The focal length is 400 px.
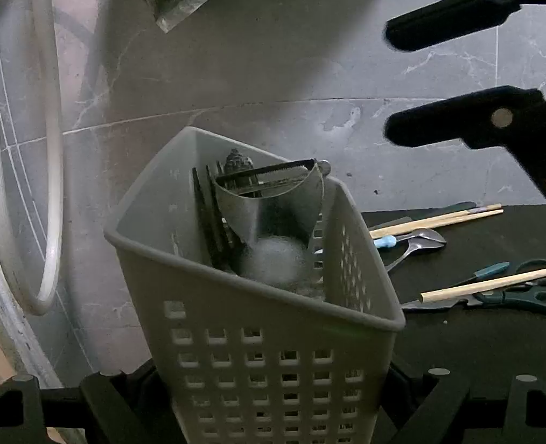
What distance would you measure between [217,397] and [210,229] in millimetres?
94

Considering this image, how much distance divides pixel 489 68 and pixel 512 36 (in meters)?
0.056

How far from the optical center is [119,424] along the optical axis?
0.070 m

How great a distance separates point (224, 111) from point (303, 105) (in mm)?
87

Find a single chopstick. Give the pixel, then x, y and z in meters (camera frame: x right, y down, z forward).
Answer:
(506, 279), at (0.215, 0.049, 0.323)

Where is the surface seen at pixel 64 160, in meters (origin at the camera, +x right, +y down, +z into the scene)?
(-0.255, -0.080, 0.446)

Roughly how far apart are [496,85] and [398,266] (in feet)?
0.867

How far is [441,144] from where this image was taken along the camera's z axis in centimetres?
45.2

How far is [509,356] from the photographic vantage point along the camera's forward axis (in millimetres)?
255

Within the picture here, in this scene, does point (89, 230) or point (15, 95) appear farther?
point (89, 230)

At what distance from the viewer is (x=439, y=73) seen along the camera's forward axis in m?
0.414

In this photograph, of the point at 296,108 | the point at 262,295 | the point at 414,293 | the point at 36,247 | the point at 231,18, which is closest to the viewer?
the point at 262,295

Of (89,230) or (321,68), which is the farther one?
(89,230)

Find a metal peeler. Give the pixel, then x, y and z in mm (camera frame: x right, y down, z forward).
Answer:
(270, 187), at (-1, -16, 184)

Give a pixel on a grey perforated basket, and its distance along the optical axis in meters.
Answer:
(248, 317), 0.089 meters

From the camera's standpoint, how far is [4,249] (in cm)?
26.7

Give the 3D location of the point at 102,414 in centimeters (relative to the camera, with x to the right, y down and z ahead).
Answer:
(-3.6, 3.9, 7.2)

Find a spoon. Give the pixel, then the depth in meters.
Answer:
[416, 244], 0.397 meters

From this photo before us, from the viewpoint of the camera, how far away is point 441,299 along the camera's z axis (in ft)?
1.050

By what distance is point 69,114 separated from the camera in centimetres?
42.2

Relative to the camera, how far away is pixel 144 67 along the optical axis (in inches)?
15.93

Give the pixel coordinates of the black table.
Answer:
[539,370]
